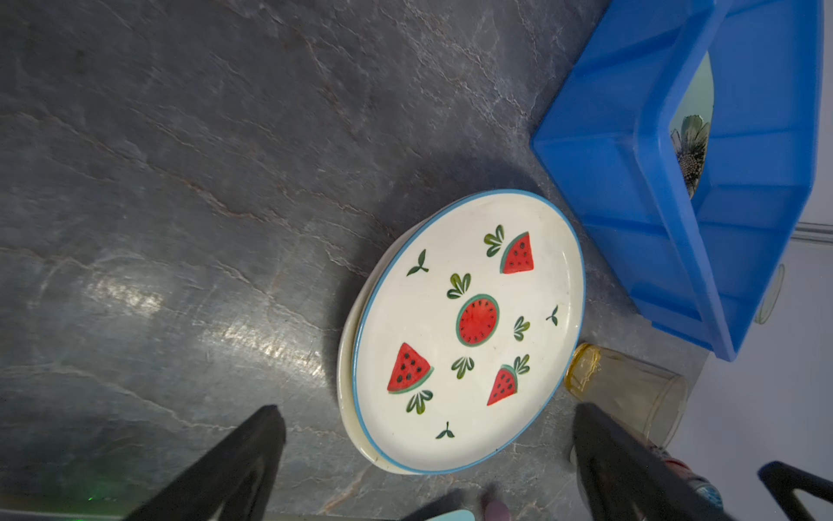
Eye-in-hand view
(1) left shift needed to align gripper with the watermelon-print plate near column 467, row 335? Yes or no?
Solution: no
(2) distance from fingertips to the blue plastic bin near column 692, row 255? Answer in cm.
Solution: 24 centimetres
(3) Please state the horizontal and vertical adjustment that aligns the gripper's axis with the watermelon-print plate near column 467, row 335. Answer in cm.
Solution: 4 centimetres to the right, 7 centimetres down
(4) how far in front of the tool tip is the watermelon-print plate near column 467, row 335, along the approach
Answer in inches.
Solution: 5 inches
